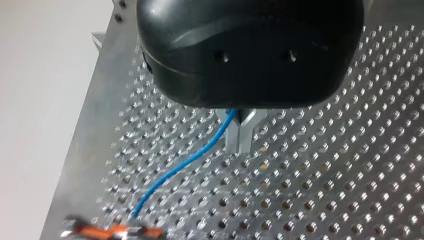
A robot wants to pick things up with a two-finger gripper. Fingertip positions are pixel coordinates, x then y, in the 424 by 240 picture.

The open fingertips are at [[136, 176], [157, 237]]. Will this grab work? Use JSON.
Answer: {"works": true}

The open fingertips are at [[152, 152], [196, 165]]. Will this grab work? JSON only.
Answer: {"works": false, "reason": "finger_hits_object"}

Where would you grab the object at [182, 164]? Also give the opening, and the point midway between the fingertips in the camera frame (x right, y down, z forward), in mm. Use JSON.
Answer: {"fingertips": [[162, 167], [176, 190]], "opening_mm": 30, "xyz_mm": [-45, 53, 305]}

